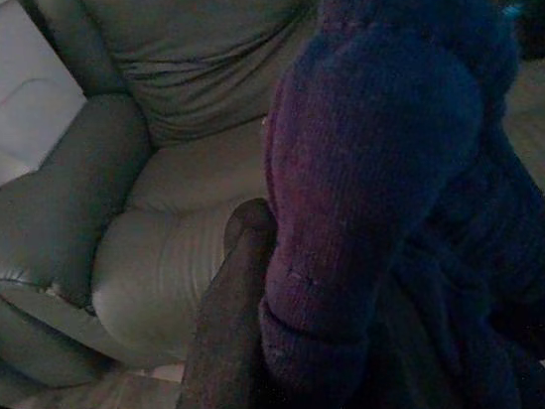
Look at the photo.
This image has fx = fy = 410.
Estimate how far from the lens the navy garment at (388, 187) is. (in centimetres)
Roughly 5.2 centimetres.
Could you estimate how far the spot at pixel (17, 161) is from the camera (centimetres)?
The spot at pixel (17, 161) sits about 74.7 centimetres away.
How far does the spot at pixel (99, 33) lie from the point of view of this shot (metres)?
The depth is 0.937 metres.
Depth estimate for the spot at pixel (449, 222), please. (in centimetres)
The camera is 9.1 centimetres from the spot at pixel (449, 222).
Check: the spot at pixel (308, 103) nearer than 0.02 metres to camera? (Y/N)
N
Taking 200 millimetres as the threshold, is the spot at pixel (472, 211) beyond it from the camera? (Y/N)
N
